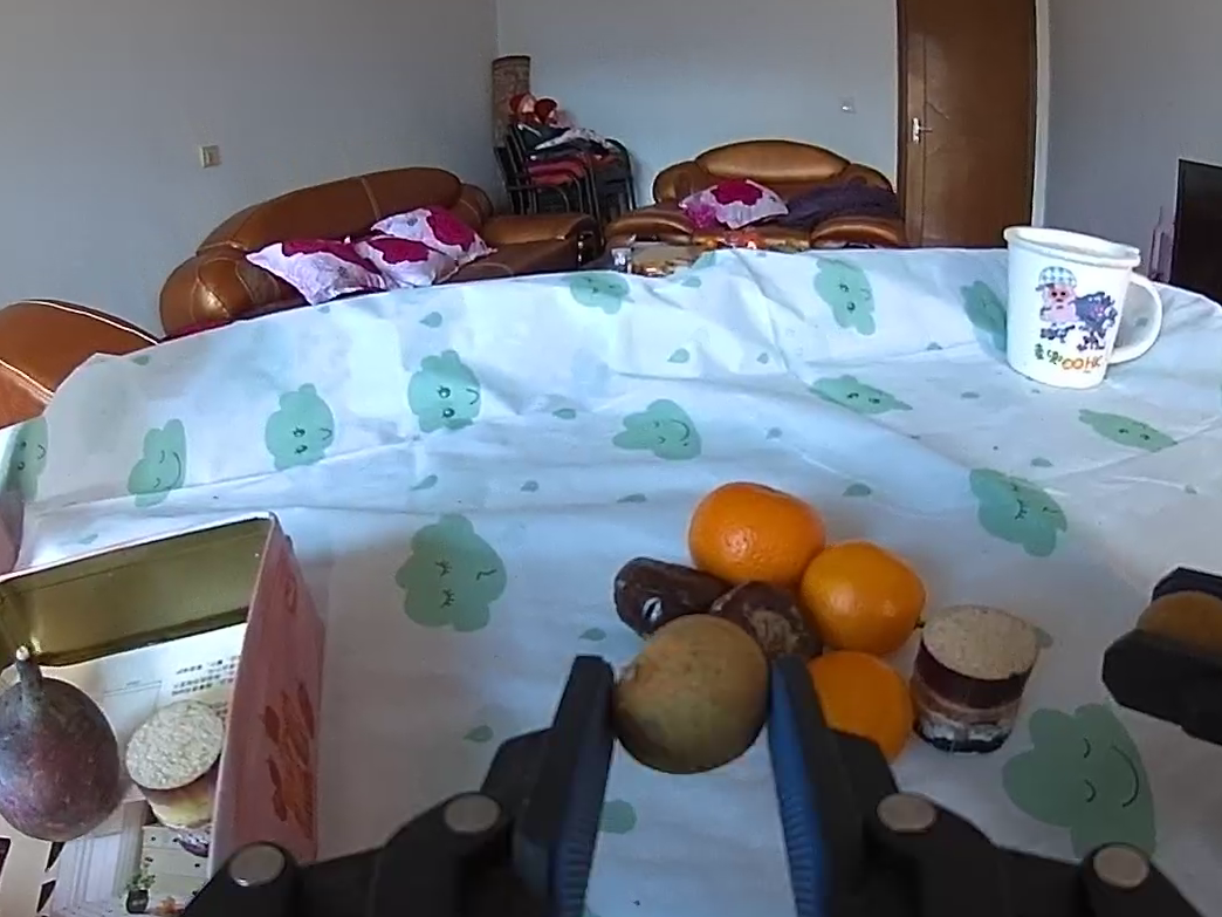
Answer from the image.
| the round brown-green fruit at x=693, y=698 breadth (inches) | 1 |
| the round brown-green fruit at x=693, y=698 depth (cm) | 11 |
